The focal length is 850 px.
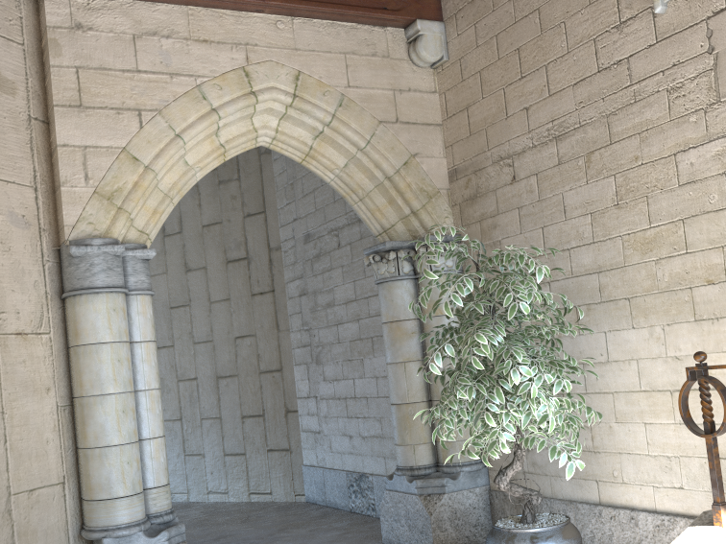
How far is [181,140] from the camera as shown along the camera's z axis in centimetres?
418

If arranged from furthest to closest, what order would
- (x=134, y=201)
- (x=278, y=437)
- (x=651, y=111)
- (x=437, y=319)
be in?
1. (x=278, y=437)
2. (x=437, y=319)
3. (x=134, y=201)
4. (x=651, y=111)

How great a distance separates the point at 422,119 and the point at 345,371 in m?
2.10

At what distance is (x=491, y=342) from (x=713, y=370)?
0.88 metres

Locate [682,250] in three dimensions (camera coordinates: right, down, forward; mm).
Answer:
(1289, -84, 3446)

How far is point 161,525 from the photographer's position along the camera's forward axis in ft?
13.0

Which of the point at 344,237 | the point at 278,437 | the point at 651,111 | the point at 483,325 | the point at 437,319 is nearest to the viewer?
the point at 483,325

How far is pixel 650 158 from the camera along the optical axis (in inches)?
141

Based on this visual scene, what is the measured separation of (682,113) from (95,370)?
2.72 meters

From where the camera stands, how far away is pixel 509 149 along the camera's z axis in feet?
14.4

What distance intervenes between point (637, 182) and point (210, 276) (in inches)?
184

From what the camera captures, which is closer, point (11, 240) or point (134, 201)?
point (11, 240)

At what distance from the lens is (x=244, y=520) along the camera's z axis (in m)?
6.29

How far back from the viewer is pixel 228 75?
4356 mm

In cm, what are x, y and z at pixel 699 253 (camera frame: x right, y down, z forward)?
(133, -7, 337)

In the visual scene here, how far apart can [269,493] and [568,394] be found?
4.09 m

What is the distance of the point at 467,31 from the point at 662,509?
2.66 meters

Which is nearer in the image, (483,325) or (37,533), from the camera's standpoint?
(483,325)

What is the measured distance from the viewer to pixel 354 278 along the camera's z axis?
5.97 metres

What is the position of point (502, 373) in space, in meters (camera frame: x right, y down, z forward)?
(0.56, 0.41, 3.38)

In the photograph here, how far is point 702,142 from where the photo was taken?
3.34 metres

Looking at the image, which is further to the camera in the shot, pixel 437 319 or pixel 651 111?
pixel 437 319

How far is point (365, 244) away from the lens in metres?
5.81
